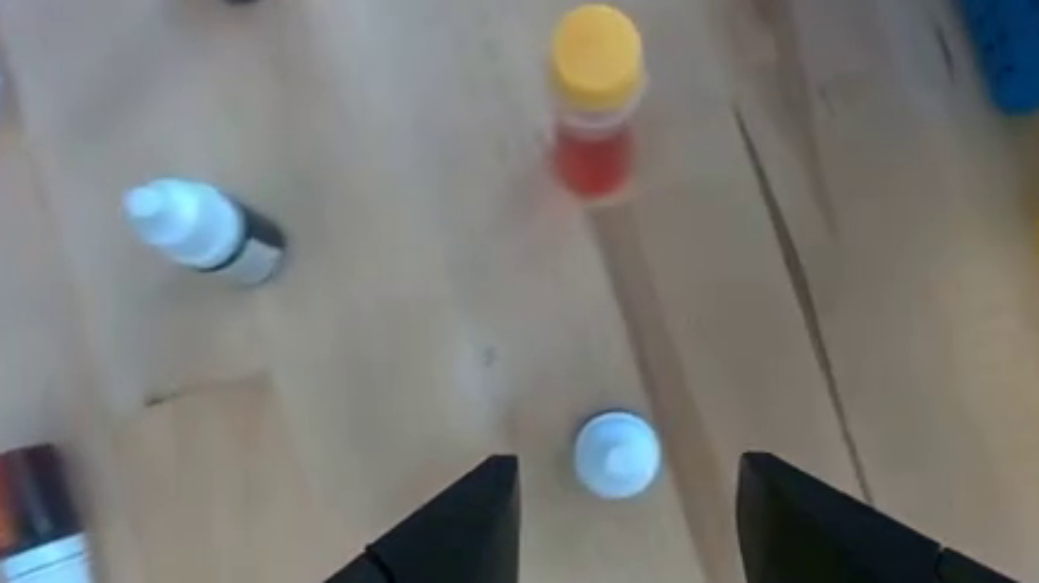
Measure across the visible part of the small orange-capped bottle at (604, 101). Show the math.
Actual size ≈ 1.5 cm
Opposite edges: (556, 101), (636, 101)
Apparent size = 636 − 556 = 80 px
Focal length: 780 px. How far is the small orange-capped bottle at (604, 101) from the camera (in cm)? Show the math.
Depth = focal length × actual size ÷ apparent size = 780 × 1.5 ÷ 80 = 14.6 cm
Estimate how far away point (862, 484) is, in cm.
19.1
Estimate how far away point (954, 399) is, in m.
0.192
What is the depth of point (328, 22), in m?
0.199
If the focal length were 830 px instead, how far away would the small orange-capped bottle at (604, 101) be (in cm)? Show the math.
Depth = focal length × actual size ÷ apparent size = 830 × 1.5 ÷ 80 = 15.6 cm
